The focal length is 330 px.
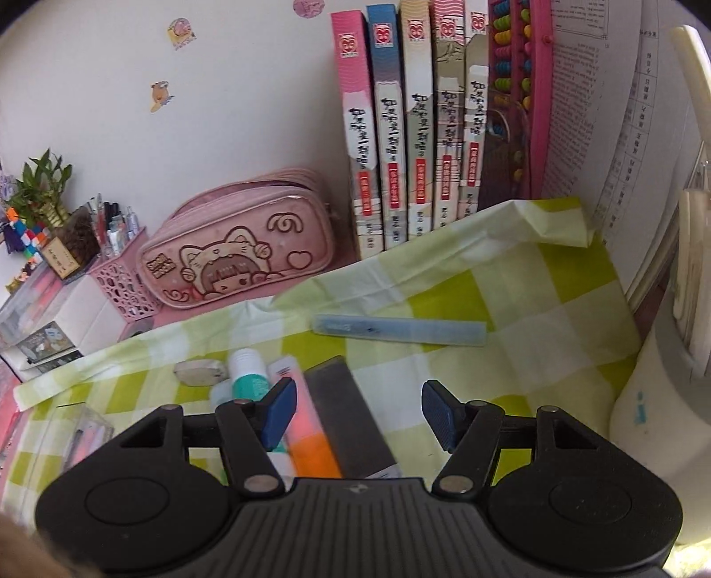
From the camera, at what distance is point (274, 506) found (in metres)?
0.05

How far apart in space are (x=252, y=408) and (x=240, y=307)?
0.23m

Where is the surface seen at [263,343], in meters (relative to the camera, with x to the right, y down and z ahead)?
(-0.083, 0.031, 0.284)

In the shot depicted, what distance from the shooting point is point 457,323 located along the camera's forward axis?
22.1 centimetres

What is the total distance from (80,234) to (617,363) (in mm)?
577

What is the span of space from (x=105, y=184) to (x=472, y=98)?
43.4 centimetres

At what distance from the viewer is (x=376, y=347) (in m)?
0.25

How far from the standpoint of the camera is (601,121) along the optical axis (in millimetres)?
152

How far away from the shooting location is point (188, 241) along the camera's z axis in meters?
0.30

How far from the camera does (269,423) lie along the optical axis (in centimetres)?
9.2

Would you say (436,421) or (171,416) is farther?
(436,421)

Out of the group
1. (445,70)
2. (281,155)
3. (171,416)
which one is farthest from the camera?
(281,155)

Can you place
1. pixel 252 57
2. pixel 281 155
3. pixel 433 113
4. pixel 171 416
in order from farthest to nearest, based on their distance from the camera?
pixel 281 155
pixel 252 57
pixel 433 113
pixel 171 416

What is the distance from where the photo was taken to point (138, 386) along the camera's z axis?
286 mm

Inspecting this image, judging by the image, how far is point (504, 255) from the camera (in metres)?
0.23

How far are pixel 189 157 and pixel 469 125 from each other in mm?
312

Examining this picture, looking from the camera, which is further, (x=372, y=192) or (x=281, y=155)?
(x=281, y=155)

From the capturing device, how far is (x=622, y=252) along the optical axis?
16.3 centimetres

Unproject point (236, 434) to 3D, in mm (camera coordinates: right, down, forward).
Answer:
(-29, 30, 72)

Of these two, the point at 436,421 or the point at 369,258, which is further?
the point at 369,258

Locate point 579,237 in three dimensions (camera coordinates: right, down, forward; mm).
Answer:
(140, -45, 171)

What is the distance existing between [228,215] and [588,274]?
0.31 meters

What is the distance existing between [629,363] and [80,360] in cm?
52.5
